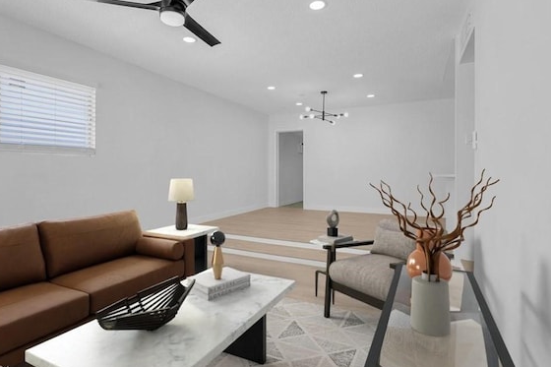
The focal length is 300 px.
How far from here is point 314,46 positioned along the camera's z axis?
3.86 metres

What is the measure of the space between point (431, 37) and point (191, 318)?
3.94 metres

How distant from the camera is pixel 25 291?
1.94 meters

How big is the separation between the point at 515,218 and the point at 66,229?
2.91 m

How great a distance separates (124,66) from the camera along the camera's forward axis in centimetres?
443

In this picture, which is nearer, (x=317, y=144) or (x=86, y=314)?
(x=86, y=314)

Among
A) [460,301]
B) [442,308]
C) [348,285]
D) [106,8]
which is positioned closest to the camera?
[442,308]

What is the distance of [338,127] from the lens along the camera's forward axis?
7.95 meters

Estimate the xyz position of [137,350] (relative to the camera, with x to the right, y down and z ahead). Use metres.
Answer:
(-0.56, 0.67, 1.23)

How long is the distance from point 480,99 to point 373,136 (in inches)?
217

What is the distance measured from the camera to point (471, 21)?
2666mm

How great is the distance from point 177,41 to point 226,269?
3.07 metres

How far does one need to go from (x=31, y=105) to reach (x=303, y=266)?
3.69 metres

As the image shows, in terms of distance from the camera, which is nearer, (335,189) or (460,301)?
(460,301)

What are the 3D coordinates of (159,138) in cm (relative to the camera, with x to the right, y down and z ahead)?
(-198, -78, 512)

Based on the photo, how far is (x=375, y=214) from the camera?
751cm

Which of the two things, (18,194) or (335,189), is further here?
(335,189)

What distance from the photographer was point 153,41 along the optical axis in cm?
374

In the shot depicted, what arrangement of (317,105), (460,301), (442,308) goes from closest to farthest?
(442,308) → (460,301) → (317,105)

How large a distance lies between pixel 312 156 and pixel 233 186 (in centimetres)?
242

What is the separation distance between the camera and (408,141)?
7.27 m

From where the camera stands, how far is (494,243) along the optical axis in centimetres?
182

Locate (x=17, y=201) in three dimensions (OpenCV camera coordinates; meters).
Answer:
(-2.84, 0.19, 3.27)
